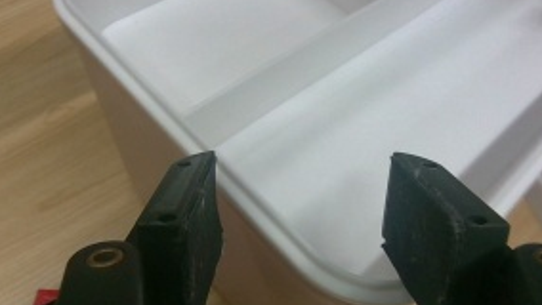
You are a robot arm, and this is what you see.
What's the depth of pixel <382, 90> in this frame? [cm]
About 18.9 centimetres.
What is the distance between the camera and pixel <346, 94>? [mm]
About 188 millimetres.
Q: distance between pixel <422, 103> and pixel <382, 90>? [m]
About 0.018 metres.
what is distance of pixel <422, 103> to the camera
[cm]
About 18.6 centimetres.
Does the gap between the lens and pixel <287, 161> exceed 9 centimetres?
Yes.
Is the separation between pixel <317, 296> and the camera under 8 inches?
Yes.
